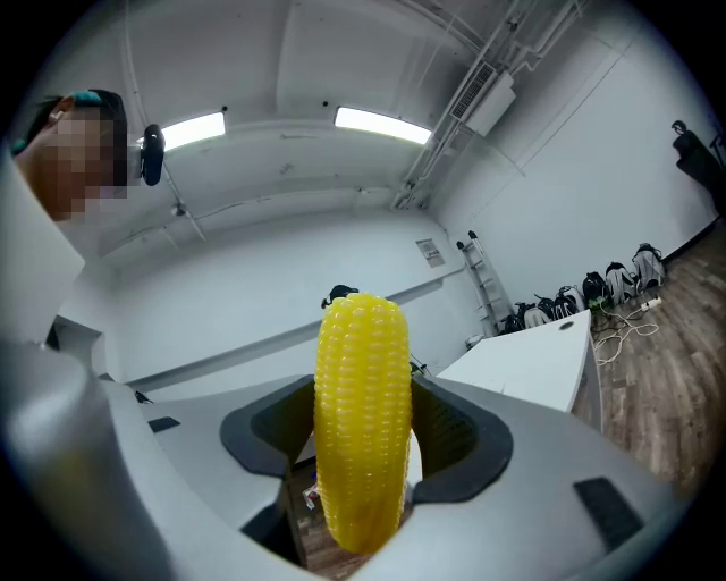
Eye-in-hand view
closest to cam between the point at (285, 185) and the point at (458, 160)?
point at (285, 185)
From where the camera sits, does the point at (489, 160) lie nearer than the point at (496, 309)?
yes
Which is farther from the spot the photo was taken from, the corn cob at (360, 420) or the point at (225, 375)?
point at (225, 375)
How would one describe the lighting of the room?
Bright, from ceiling light panels.
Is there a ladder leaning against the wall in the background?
Yes, a ladder is leaning against the wall in the background.
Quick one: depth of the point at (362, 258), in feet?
8.0
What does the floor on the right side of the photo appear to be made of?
The floor appears to be made of wood or wood-look planks.
